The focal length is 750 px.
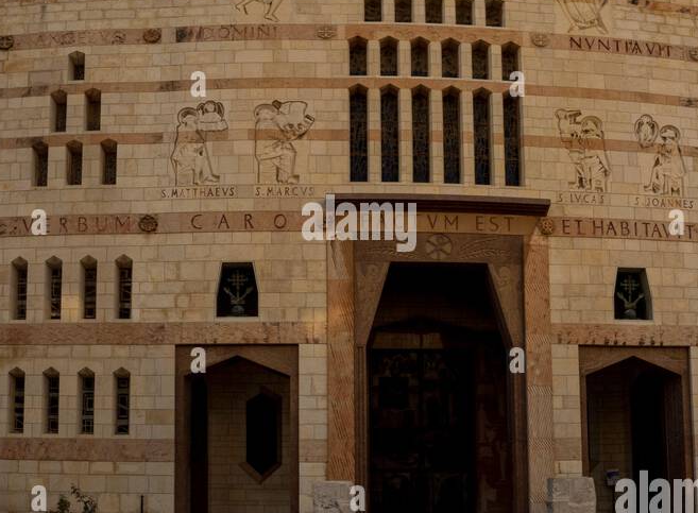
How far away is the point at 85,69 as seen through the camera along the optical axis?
19866mm

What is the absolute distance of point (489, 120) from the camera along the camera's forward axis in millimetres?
19458

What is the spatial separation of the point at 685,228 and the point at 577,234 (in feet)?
10.2

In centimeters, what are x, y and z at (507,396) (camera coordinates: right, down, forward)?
(416, 369, 1954)

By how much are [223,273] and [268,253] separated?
122 cm

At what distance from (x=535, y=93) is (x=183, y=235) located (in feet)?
32.1

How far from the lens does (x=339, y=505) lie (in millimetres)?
15983

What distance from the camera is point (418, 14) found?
778 inches

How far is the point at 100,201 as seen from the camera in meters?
19.1

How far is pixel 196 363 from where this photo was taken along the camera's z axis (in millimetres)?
18170

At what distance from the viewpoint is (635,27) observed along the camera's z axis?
20525mm

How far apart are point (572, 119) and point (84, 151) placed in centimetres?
1265

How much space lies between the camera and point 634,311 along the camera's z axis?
19.1m

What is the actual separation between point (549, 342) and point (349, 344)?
499cm

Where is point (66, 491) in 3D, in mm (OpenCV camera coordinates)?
(-6801, 5657, 17987)

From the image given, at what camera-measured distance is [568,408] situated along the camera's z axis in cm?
1832

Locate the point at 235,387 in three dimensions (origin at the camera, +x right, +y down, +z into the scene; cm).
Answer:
(-326, 376, 2147)

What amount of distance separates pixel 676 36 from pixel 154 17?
14.2m
